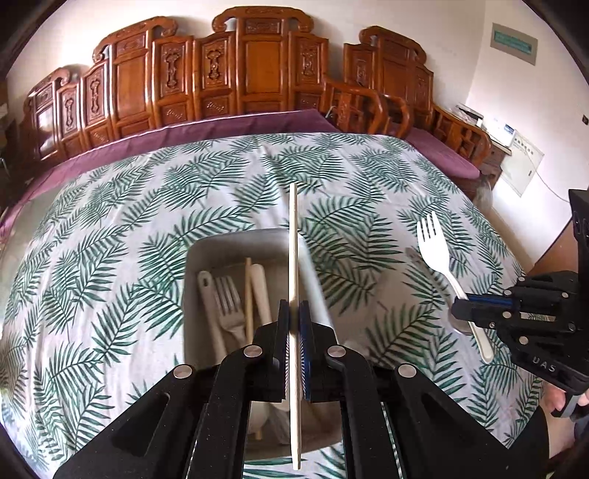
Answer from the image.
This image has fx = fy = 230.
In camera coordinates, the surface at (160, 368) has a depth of eighteen centimetres.
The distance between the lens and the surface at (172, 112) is eighty-seven centimetres.
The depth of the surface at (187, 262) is twenty centimetres.
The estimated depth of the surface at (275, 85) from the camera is ninety-two centimetres.
